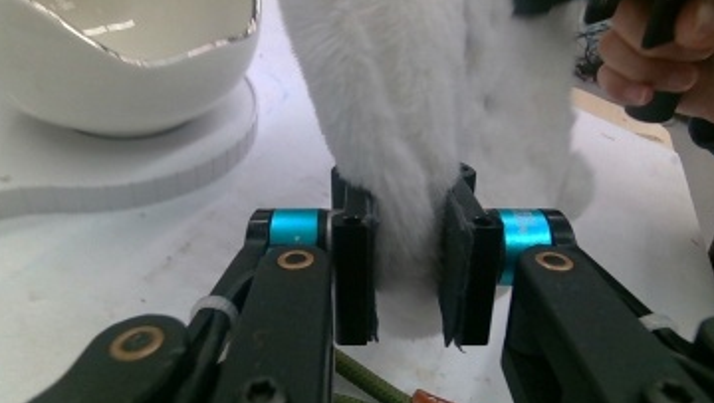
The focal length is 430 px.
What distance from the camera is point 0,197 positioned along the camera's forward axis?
0.177 meters

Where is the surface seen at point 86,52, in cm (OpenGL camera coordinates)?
(-9.9, 5.5, -15.7)

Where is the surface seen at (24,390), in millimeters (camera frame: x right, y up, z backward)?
(-106, -60, -139)

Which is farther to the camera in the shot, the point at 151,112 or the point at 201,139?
the point at 201,139

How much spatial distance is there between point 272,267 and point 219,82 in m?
0.154

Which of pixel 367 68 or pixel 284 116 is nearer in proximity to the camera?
pixel 367 68

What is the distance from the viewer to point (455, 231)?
0.088m

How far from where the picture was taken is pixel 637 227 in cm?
29.2

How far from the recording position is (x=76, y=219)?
0.190m

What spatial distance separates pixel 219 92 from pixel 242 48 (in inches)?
0.94

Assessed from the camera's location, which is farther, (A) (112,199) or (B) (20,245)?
(A) (112,199)

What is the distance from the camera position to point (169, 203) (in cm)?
21.0

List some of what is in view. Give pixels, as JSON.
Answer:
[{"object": "fur", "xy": [417, 80]}]

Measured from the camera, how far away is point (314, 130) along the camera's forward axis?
0.939ft

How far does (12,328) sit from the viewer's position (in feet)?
0.496

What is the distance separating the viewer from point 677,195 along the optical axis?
0.339 m

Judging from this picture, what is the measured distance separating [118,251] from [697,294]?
0.314 metres

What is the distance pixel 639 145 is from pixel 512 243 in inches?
15.37
